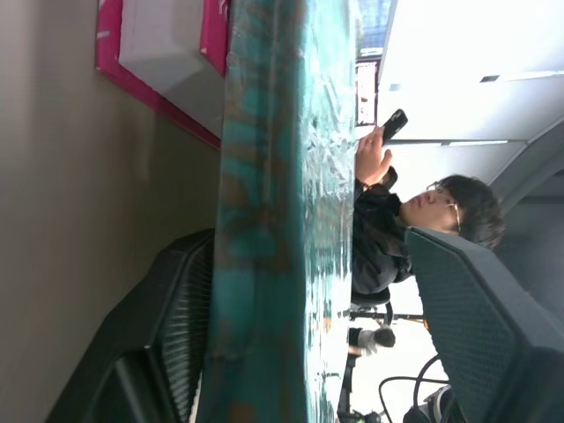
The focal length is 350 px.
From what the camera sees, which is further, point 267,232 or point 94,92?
point 94,92

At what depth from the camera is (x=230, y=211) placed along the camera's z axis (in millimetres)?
71

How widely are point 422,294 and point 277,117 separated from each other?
65mm

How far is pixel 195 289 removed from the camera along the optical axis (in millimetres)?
71

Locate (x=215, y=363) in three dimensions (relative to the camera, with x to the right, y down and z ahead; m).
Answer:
(-0.013, 0.030, 0.069)

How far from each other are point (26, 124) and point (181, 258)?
0.154ft

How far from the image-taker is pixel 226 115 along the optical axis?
7.3cm

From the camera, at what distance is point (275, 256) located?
0.070 m

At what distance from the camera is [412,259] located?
0.107m

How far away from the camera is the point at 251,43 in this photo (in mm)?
74

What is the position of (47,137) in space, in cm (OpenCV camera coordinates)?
(-5.6, -1.8, 8.2)

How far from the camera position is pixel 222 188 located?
72 mm

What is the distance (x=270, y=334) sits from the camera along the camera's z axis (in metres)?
0.068

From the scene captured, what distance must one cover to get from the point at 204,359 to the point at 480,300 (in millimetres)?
56

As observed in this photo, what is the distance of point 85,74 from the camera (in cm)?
9.1

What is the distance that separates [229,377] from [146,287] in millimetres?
24

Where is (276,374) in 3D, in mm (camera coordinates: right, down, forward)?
(-1, 31, 67)

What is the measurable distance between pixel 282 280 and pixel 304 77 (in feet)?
0.141

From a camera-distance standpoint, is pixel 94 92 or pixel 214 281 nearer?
pixel 214 281
